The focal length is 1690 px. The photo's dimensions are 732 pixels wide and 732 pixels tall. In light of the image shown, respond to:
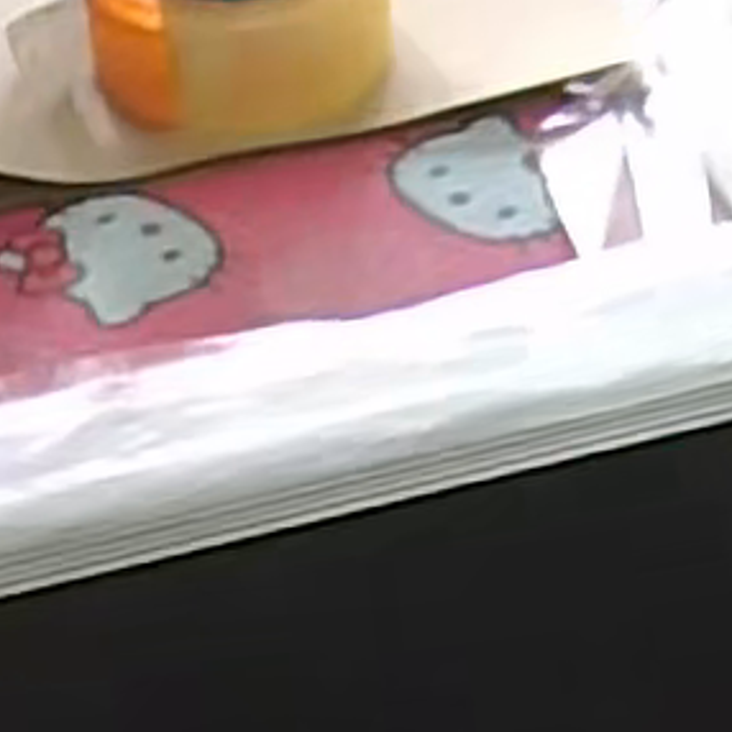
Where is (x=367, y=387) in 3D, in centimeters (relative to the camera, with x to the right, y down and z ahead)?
(0.0, 0.4, 34.6)

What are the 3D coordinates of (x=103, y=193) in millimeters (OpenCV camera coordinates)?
(-107, -70, 685)

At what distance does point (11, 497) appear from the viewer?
32.6cm

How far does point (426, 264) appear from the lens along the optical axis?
0.641 m

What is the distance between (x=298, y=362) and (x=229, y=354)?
0.015 meters

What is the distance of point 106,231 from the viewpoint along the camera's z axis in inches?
26.30

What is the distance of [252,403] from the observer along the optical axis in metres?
0.342

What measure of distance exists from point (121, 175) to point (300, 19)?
9.8cm

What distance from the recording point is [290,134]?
70.0 cm

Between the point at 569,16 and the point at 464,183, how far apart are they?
4.65 inches

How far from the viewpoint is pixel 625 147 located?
2.234 feet

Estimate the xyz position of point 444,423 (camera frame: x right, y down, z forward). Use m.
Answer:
(0.016, 0.012, 0.342)

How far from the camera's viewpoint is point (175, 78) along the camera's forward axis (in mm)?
681

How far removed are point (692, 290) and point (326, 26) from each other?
36.8 centimetres

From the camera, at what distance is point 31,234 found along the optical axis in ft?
2.207

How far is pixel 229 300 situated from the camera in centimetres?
63.4

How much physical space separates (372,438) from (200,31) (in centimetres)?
38.8

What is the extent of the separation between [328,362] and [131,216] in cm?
33.5
